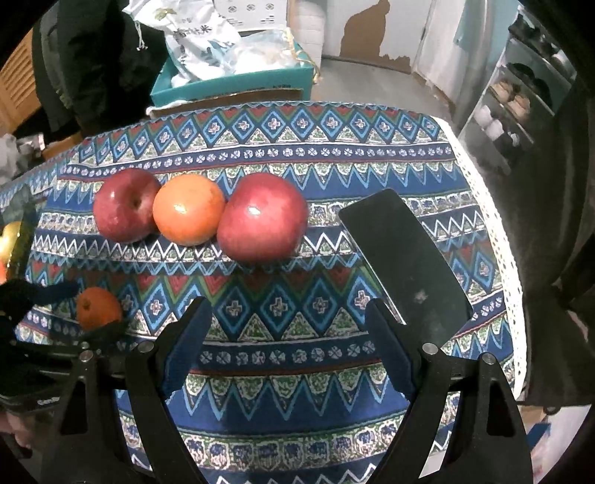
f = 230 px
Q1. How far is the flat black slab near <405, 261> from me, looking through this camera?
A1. The z-distance from the camera to the flat black slab near <405, 261> is 18.6 cm.

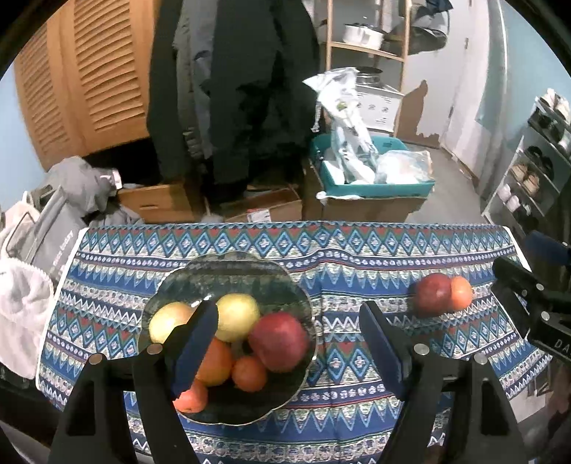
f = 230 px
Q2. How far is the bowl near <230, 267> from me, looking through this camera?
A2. The z-distance from the camera to the bowl near <230, 267> is 34.4 cm.

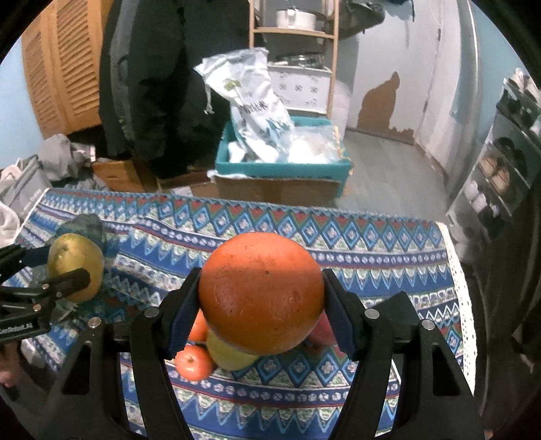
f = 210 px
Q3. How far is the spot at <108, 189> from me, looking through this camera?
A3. The z-distance from the camera to the spot at <108, 189> is 86.3 cm.

